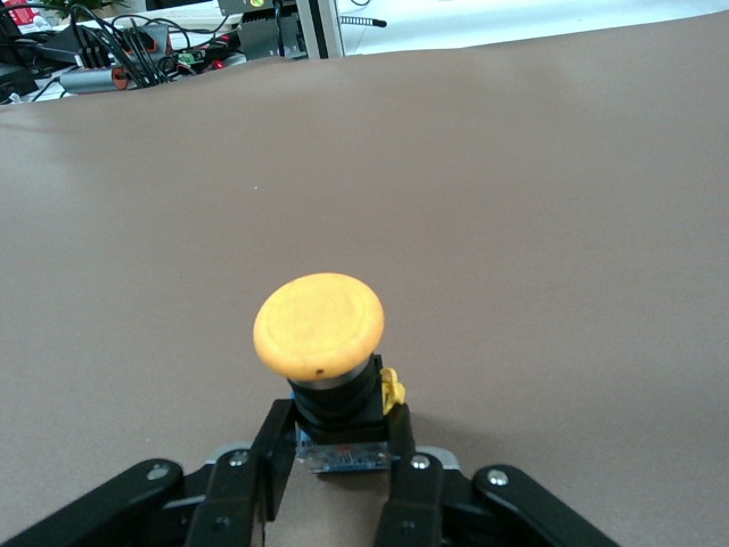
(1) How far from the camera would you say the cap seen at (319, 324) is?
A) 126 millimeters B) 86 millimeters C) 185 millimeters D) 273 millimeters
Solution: A
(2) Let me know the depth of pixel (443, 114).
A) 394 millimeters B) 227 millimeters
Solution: A
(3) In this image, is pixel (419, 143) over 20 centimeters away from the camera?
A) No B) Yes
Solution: B
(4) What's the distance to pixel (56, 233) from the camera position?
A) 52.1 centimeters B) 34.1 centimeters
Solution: B
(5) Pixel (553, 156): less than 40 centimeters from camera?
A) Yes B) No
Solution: A
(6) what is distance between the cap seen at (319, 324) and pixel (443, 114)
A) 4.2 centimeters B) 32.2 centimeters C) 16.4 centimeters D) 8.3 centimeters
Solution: B
